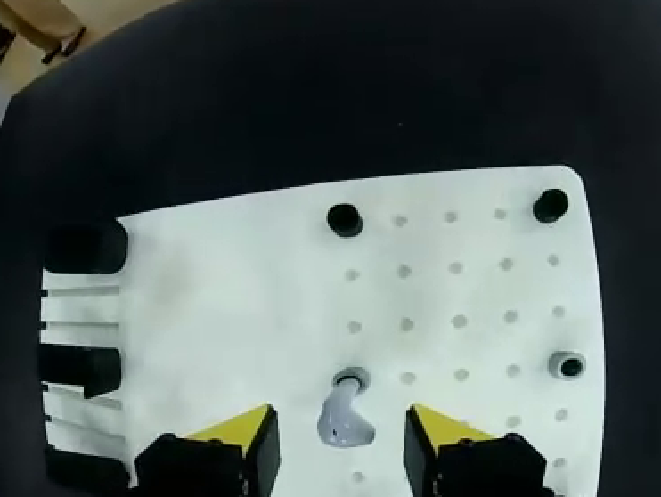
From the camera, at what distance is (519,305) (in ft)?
0.41

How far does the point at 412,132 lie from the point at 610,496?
0.18 m

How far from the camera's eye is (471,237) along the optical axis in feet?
0.45

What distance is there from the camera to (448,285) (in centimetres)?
13.4

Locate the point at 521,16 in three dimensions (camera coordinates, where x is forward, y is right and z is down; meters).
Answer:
(0.156, 0.099, -0.128)

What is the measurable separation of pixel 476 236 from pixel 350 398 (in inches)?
2.97

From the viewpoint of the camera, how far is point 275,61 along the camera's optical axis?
18.4cm

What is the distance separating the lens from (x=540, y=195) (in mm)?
124

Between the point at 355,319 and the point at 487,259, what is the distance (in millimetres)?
55

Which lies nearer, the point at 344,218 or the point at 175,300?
the point at 344,218

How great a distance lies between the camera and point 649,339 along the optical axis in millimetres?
111

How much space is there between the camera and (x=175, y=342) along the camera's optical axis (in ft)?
0.52

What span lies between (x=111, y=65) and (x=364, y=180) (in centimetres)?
23.6

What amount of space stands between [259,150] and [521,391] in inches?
6.02

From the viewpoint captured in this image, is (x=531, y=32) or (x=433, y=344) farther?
(x=531, y=32)

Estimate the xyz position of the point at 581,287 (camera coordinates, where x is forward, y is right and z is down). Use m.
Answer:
(0.120, 0.095, 0.014)

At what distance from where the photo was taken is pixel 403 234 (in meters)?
0.14

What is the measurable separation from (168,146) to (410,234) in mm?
140

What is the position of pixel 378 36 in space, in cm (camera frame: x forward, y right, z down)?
(17.2, 2.3, -11.0)

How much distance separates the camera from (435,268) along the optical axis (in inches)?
5.39

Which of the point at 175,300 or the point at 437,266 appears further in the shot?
the point at 175,300
